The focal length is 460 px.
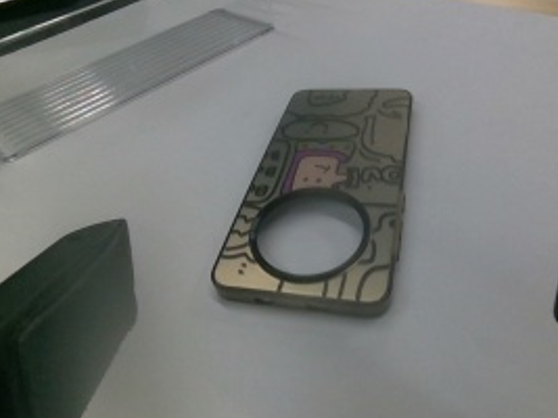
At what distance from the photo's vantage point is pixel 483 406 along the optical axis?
0.496 ft

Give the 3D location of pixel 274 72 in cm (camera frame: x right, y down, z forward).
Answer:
(-0.3, -10.6, 35.3)

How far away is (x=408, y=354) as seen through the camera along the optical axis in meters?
0.169

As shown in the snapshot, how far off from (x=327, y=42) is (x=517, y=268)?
0.844 feet

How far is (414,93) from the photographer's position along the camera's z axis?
0.302 metres

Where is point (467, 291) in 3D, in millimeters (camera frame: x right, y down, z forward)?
(78, 34, 185)

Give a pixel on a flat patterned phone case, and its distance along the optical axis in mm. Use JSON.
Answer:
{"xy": [320, 201], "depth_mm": 235}

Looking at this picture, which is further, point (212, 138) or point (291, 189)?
point (212, 138)

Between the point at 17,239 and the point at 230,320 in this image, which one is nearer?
the point at 230,320

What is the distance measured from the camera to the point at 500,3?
16.66 inches

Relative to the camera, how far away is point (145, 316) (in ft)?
0.668

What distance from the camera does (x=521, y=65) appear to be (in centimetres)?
30.6

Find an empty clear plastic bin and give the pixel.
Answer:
(78, 55)

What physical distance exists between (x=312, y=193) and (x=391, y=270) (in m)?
0.060

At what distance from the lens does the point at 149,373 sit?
183 millimetres

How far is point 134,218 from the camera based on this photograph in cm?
25.3

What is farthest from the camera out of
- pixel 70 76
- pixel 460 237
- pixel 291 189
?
pixel 70 76

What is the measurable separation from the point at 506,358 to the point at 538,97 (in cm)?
18.7

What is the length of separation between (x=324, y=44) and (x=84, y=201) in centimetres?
22.6
